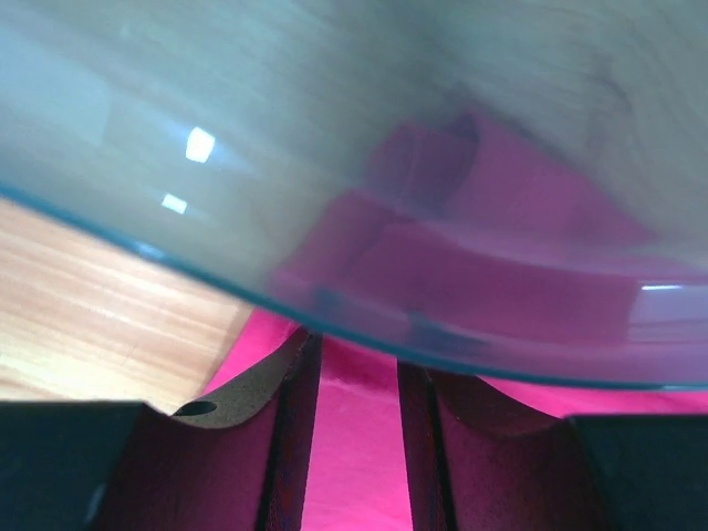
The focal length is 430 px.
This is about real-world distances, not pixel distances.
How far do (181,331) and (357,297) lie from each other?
0.069 m

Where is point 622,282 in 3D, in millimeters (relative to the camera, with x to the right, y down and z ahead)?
(84, 5, 138)

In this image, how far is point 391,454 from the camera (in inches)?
7.99

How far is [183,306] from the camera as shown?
0.153m

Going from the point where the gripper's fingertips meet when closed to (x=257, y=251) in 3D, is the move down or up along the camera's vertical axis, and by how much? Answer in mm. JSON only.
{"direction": "up", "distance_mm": 26}

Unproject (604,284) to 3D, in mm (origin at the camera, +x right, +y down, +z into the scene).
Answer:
(79, 5, 139)

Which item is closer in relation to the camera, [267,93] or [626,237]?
[267,93]

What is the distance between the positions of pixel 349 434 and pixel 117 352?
0.338 feet

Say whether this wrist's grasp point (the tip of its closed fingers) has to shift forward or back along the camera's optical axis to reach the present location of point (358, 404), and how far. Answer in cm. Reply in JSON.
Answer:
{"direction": "forward", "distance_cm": 3.1}

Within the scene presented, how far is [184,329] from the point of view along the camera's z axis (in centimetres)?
16.1

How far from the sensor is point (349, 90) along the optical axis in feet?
0.343

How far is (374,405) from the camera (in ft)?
0.587

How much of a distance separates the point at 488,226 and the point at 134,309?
4.93 inches

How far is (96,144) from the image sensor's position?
11.4 centimetres

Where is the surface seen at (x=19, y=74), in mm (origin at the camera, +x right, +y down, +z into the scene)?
(-83, -47, 104)

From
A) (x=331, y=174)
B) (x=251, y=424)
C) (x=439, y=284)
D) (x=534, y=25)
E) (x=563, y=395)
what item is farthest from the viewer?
(x=563, y=395)

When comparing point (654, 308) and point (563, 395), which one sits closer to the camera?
point (654, 308)

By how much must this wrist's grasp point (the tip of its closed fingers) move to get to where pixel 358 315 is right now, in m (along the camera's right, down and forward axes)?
(0.000, -0.004, 0.002)

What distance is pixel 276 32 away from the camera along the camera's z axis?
0.097m

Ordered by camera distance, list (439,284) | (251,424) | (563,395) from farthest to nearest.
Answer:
(563,395)
(439,284)
(251,424)

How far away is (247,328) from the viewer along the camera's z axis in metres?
0.158

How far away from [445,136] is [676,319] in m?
0.109

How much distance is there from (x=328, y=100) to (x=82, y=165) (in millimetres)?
72

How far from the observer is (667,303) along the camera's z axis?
144mm

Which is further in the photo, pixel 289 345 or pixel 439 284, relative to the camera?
pixel 439 284

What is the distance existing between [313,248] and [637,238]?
0.322 feet

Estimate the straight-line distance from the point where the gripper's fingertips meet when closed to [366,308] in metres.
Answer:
0.007
